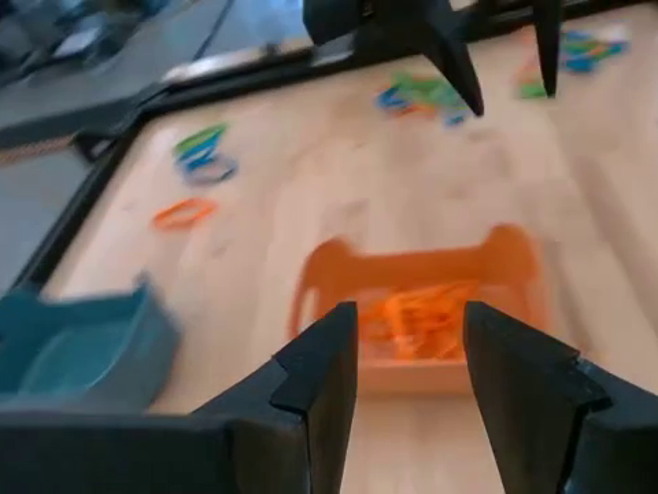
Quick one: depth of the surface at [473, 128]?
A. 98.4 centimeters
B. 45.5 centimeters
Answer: B
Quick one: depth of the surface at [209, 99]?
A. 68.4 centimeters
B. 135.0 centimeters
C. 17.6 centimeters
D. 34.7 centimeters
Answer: A
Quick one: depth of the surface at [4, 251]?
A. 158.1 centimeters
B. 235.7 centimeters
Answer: B
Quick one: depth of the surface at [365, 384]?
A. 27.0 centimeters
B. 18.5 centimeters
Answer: A
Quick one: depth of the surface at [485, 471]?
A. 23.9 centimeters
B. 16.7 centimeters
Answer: A
